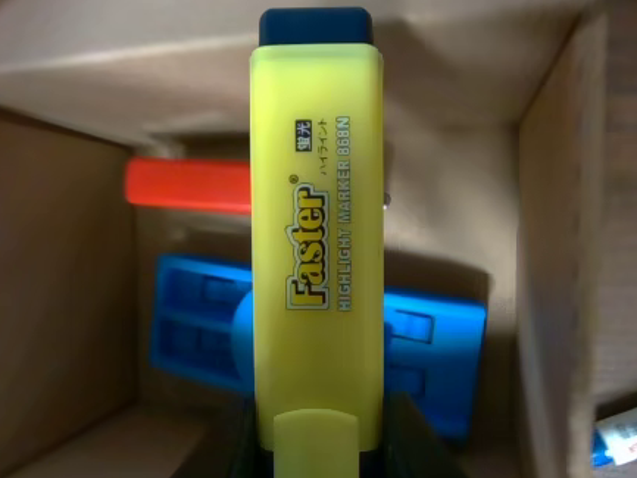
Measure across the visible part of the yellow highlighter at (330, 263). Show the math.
Actual span ≈ 2.1 cm
Edges: (253, 265), (381, 263)
Span in pixels = sqrt((381 - 253)^2 + (265 - 263)^2) = 128 px
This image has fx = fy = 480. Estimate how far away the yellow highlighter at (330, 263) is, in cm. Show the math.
Depth = focal length * actual span / span in pixels = 480 * 2.1 / 128 = 7.9 cm
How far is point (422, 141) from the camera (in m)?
0.201
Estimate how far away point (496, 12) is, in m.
0.101
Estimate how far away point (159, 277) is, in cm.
21.6
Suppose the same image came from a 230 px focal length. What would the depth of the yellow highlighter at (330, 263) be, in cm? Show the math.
Depth = focal length * actual span / span in pixels = 230 * 2.1 / 128 = 3.8 cm
